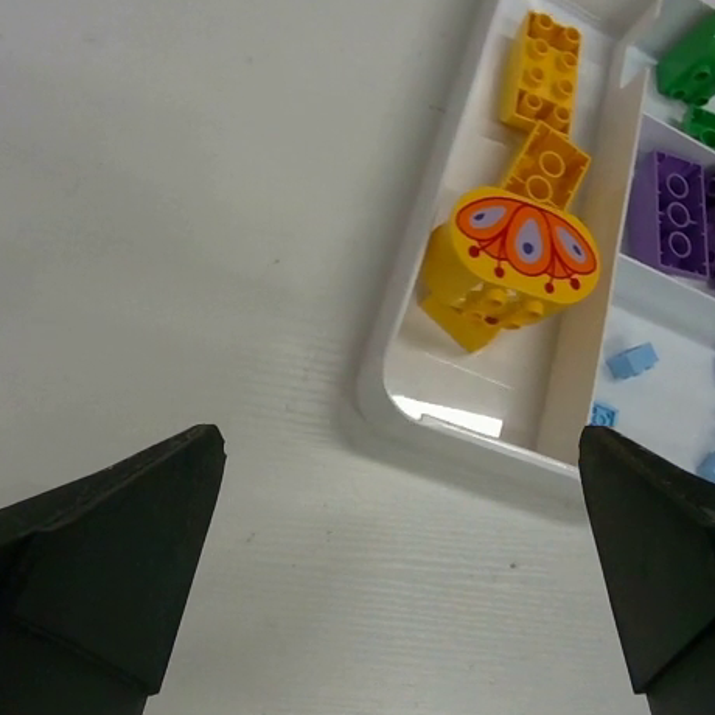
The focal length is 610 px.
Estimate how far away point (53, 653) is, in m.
0.083
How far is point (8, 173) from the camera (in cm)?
22.1
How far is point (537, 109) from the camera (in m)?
0.284
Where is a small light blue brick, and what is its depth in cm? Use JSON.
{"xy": [638, 359], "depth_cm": 28.6}
